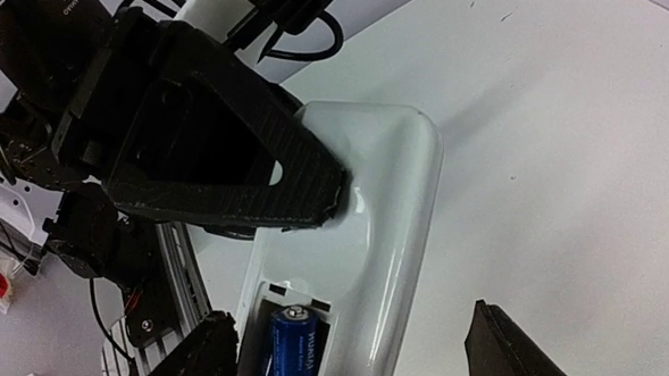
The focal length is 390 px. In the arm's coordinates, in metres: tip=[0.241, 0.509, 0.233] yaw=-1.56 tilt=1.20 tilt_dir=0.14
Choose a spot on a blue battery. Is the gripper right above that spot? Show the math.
Blue battery: at (293, 323)
Where the gripper would land: (352, 332)
Gap right in the image ≈ -0.010 m
Gap up in the image ≈ 0.000 m
Image right, in the arm's axes = (cos(yaw), sin(yaw)) = (cos(-1.56), sin(-1.56)) = (0.011, -1.000)
Image up, in the arm's axes = (-sin(yaw), cos(yaw)) = (1.000, 0.011)
Move = gap right × image right + gap up × image up = -0.010 × (0.011, -1.000) + 0.000 × (1.000, 0.011) = (0.000, 0.010) m
Target = tip + move = (0.241, 0.509) + (0.000, 0.010) = (0.241, 0.519) m
Distance to move = √(0.000² + 0.010²) = 0.010 m
Lined up (within 0.02 m)? 0.010 < 0.02, so yes
